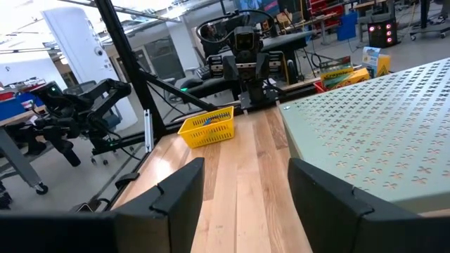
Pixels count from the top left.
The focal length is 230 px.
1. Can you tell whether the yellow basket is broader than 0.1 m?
Yep.
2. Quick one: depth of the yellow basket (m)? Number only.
0.602
